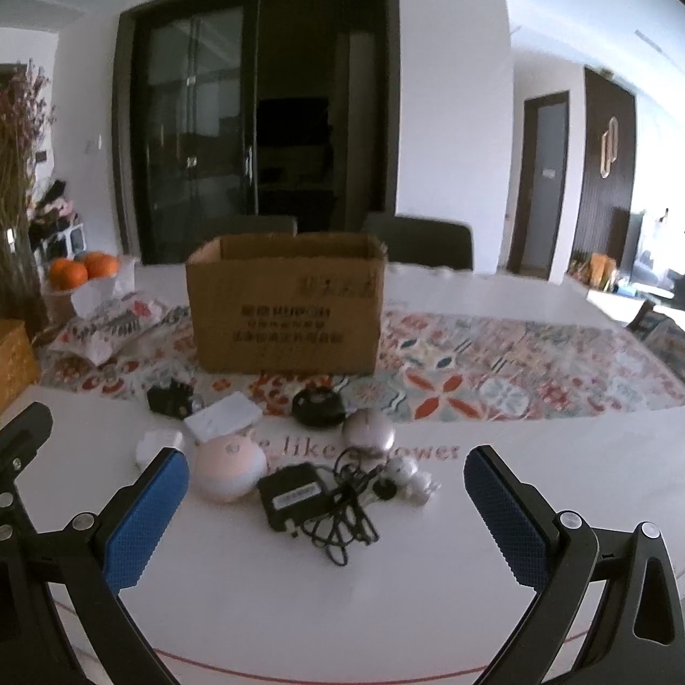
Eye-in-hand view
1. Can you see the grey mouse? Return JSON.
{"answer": true}
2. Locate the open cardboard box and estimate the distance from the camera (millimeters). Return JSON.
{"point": [288, 311], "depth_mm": 377}
